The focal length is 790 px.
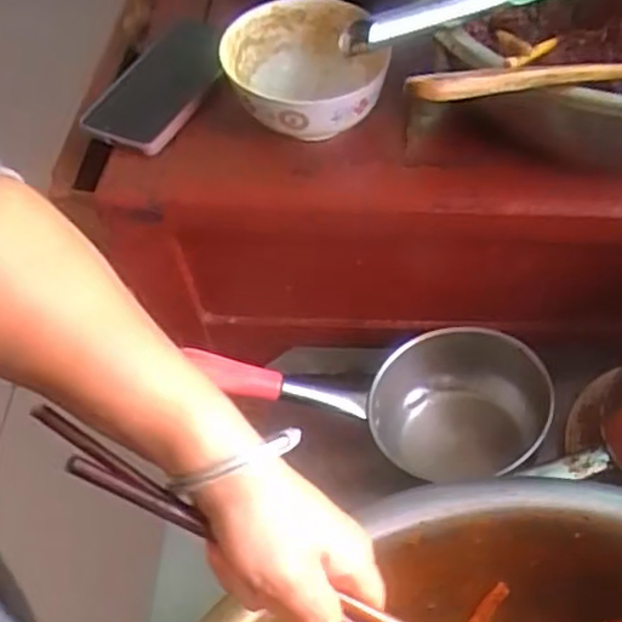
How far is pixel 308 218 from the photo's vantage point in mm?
658

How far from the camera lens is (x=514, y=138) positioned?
62.2 cm

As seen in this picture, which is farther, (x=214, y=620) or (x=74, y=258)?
(x=214, y=620)

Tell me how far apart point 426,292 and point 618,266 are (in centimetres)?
17.4

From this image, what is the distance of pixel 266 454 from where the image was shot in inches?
15.51

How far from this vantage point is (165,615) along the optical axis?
0.809 metres

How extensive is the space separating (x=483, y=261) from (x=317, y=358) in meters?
0.219

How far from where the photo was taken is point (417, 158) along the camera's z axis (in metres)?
0.655

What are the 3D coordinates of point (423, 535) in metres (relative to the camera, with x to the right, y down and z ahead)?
(0.082, 0.164, 0.557)

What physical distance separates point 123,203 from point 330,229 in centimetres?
17.3

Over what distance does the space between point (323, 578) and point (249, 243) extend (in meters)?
0.373

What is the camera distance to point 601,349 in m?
0.770

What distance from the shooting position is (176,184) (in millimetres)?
688

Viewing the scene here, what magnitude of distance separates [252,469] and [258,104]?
347 mm

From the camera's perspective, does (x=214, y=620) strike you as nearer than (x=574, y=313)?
Yes

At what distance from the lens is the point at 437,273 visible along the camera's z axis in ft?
2.315

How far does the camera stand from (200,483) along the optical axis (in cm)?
38.5

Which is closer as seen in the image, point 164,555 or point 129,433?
point 129,433

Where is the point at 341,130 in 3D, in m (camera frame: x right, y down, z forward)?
(0.027, -0.145, 0.671)

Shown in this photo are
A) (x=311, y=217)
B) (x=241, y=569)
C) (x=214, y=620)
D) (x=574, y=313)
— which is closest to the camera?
(x=241, y=569)

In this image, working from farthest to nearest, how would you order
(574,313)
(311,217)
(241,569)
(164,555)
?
(164,555)
(574,313)
(311,217)
(241,569)

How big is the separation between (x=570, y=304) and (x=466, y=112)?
0.212m

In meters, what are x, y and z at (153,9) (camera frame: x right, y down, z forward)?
(-0.151, -0.295, 0.861)
